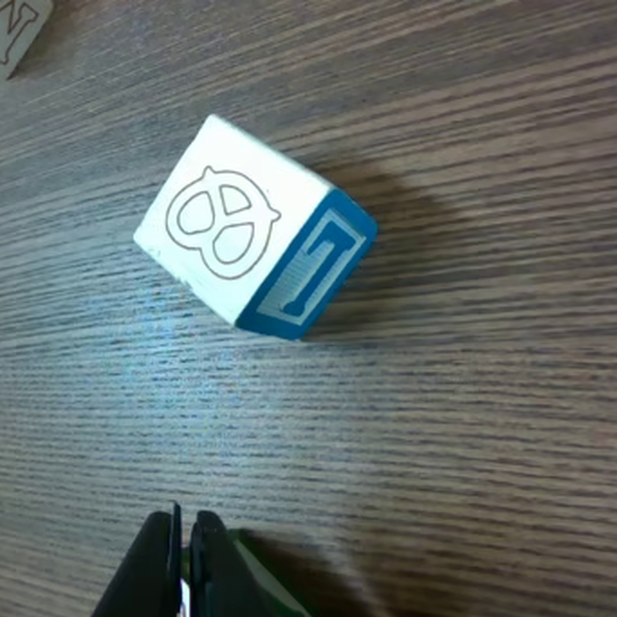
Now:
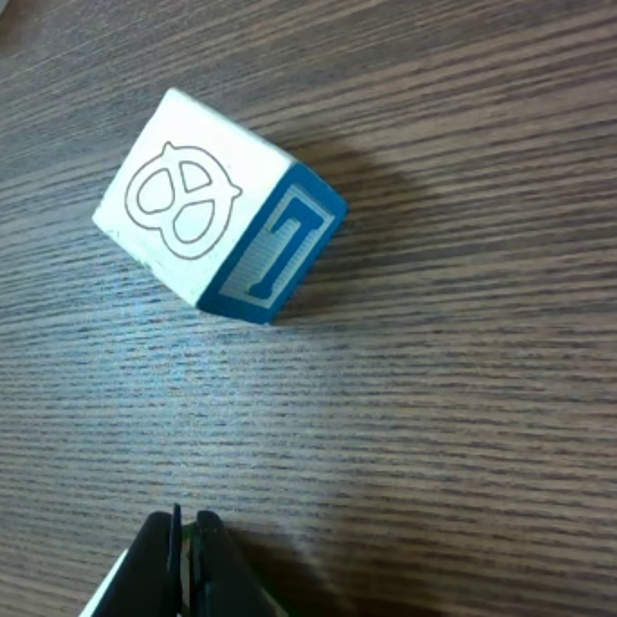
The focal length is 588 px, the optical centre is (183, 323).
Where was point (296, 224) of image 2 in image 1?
[330, 246]
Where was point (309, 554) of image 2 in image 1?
[337, 564]
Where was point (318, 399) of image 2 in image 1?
[348, 414]
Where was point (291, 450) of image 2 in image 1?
[320, 462]
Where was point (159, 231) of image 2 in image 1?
[199, 252]
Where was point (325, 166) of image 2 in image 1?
[356, 188]
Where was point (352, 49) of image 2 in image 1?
[383, 76]
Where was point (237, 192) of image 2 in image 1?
[276, 215]
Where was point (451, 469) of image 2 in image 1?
[479, 484]
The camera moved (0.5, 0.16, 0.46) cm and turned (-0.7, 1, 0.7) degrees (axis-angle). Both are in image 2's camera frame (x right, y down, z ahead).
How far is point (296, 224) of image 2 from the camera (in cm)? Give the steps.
Match in image 1: (330, 246)
Lens distortion: small
With the camera's turn undone = (330, 246) rotated by (0.7, -1, -0.7) degrees = (318, 237)
Parallax in x = 318 − 296 = 22 px
Pixels from centre = 318 − 183 = 135 px
Depth = (focal length × move right − pixels from centre × move ahead) / parallax = (588 × 0.5 − 135 × 0.46) / 22 = (294 − 62.1) / 22 = 231.9 / 22 = 10.5 cm
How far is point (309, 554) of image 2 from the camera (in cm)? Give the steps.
Match in image 1: (337, 564)
Lens distortion: small
With the camera's turn undone = (337, 564) rotated by (0.7, -1, -0.7) degrees = (328, 553)
Parallax in x = 328 − 309 = 19 px
Pixels from centre = 328 − 183 = 145 px
Depth = (focal length × move right − pixels from centre × move ahead) / parallax = (588 × 0.5 − 145 × 0.46) / 19 = (294 − 66.7) / 19 = 227.3 / 19 = 12.0 cm
